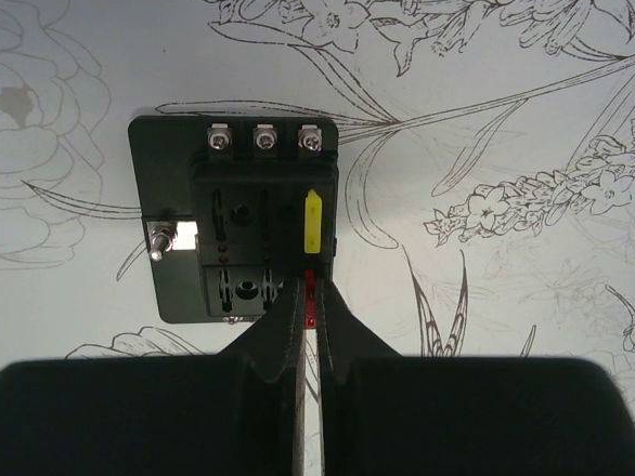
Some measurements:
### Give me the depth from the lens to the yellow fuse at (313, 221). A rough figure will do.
Approx. 14 cm.

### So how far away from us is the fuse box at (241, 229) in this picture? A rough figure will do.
Approx. 14 cm.

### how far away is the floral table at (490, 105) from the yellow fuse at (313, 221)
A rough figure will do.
Approx. 8 cm.

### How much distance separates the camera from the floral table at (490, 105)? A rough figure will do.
Approx. 15 cm.

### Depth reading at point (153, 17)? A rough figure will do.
Approx. 13 cm.

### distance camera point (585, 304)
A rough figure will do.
Approx. 20 cm.

